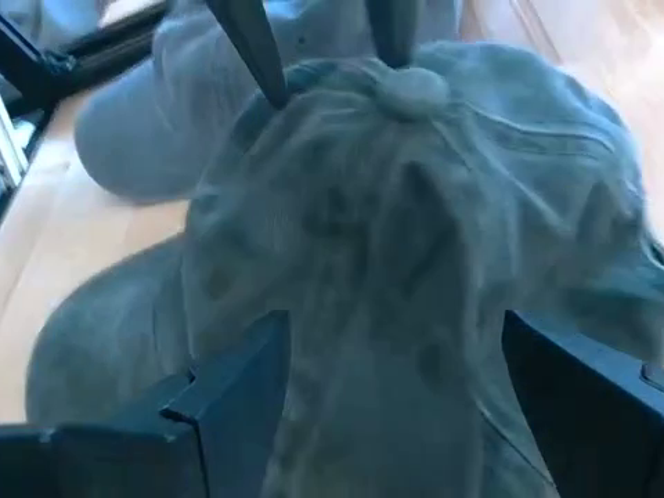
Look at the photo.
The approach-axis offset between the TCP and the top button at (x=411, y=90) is 0.054 metres.
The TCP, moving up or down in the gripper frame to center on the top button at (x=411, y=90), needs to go 0.053 metres up.
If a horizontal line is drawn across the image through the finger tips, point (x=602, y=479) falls below it.
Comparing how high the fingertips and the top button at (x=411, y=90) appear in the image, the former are lower.
